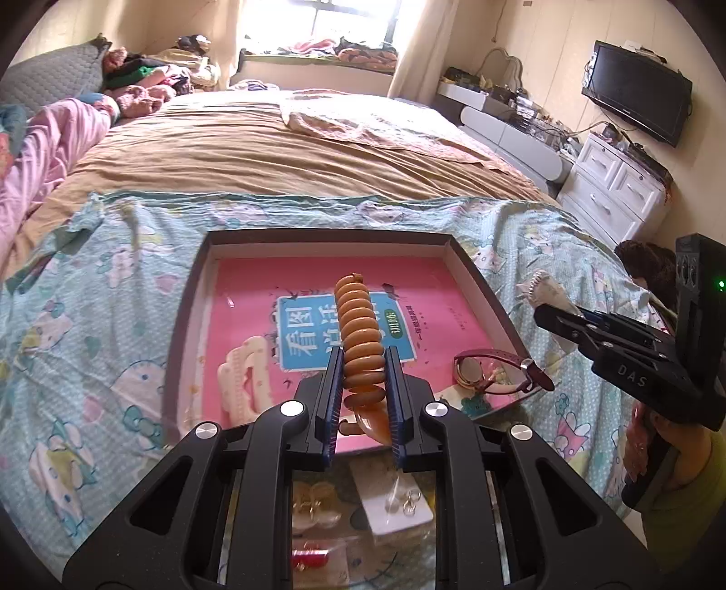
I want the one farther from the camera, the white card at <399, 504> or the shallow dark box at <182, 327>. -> shallow dark box
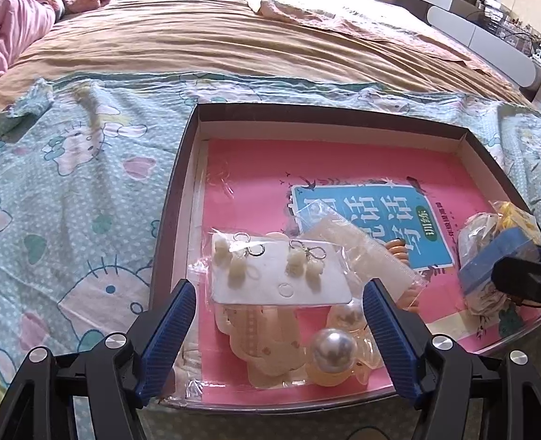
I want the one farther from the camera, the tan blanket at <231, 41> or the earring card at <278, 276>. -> tan blanket
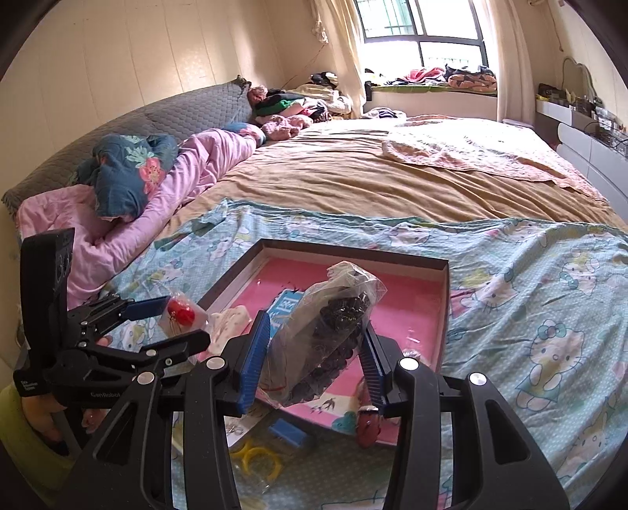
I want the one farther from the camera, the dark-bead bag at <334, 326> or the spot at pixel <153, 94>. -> spot at pixel <153, 94>
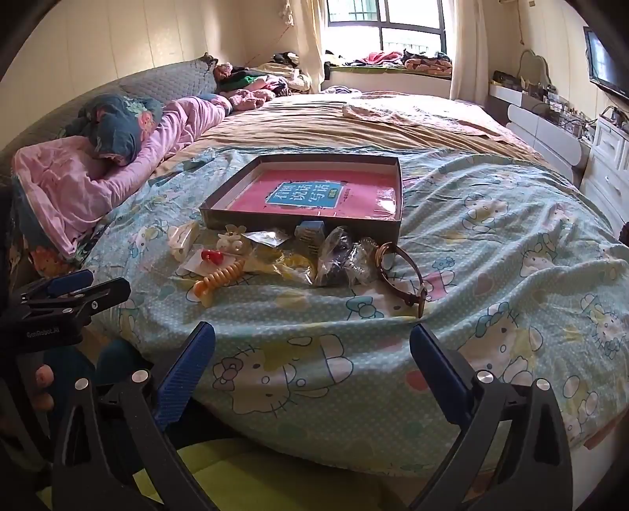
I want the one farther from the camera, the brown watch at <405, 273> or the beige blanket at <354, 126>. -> beige blanket
